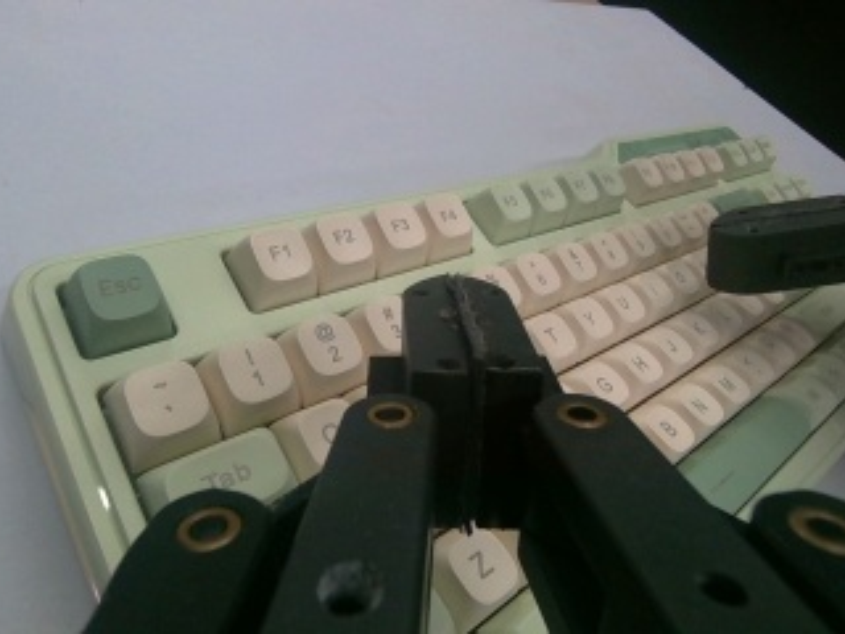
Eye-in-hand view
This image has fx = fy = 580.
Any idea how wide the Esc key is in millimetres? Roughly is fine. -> 20 millimetres
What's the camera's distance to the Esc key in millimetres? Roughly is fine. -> Its depth is about 117 millimetres.
